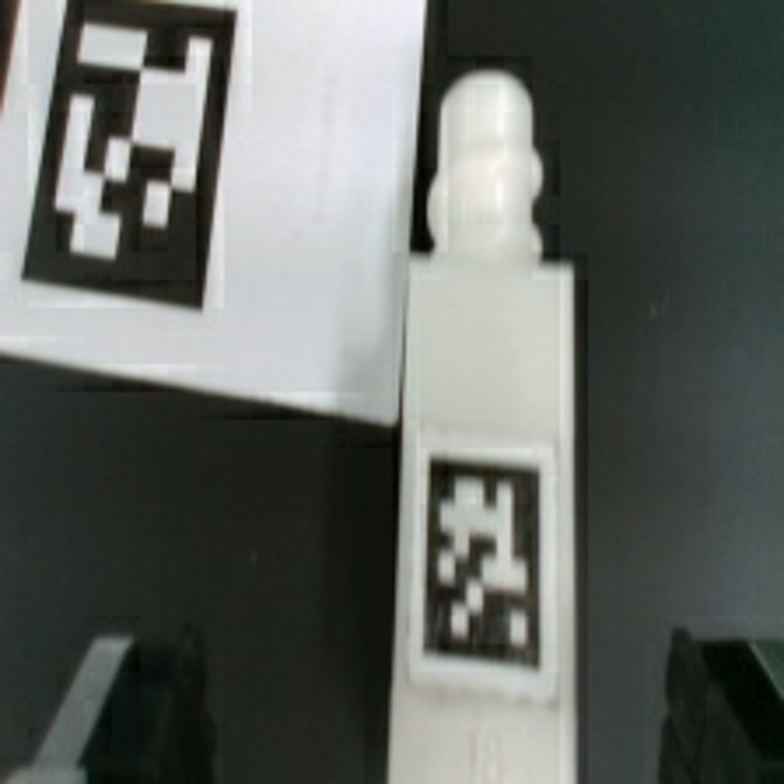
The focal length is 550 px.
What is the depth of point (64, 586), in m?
0.128
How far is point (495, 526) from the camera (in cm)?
9.6
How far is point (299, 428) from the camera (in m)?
0.131
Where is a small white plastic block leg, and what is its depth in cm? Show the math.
Location: (484, 691)
Opposite edges: (404, 428), (572, 428)
Apparent size = 572 − 404 = 168 px
Real size ≈ 3.0 cm
Depth = focal length × real size / apparent size = 550 × 3.0 / 168 = 9.8 cm
